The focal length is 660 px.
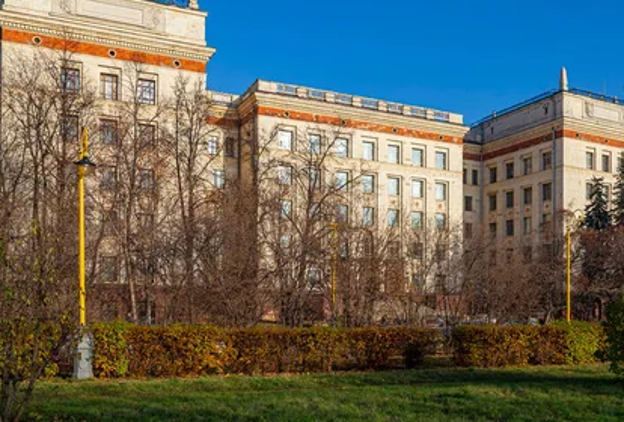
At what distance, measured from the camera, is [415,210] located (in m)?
52.6

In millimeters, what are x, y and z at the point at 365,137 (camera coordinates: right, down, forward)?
(4151, -5663, 51075)

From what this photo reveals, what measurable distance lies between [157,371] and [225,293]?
6.82m

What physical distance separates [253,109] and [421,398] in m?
37.3

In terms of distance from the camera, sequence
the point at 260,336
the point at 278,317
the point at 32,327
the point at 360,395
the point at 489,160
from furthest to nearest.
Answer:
the point at 489,160
the point at 278,317
the point at 260,336
the point at 360,395
the point at 32,327

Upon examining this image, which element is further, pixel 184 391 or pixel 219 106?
pixel 219 106

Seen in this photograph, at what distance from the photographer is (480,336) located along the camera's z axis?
1748 cm

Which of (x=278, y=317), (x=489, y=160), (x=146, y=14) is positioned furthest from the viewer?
(x=489, y=160)

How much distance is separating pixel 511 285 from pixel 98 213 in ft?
60.7

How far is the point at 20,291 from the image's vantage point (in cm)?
922

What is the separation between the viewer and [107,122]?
31.6 metres

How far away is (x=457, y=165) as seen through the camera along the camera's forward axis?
55.0 metres

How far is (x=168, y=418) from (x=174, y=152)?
66.3 feet

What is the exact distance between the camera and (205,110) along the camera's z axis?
2941cm

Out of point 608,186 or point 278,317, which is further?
point 608,186

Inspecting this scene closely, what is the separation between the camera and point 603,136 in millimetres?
54176

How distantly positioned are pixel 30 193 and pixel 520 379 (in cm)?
2095

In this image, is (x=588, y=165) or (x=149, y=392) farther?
(x=588, y=165)

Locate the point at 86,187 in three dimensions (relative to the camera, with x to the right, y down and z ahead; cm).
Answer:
(-995, -107, 3043)

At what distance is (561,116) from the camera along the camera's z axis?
5231 centimetres

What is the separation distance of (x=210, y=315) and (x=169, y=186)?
1031cm

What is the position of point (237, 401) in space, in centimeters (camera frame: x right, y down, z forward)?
(-120, 310, 1118)

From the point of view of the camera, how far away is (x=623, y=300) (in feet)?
47.5
